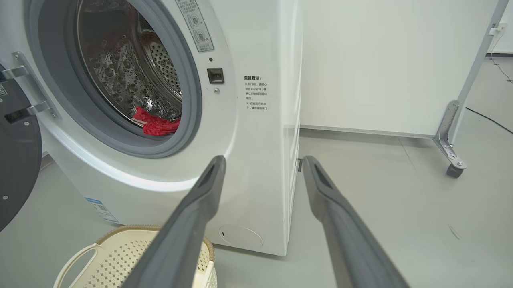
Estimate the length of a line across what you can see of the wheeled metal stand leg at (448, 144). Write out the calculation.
True size ≈ 23.8 cm
Opposite edges: (445, 112), (452, 177)
Apparent size = √((452 − 445)² + (177 − 112)²) = 65 px
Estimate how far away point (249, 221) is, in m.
0.406
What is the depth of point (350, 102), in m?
0.777
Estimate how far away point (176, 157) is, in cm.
37.5
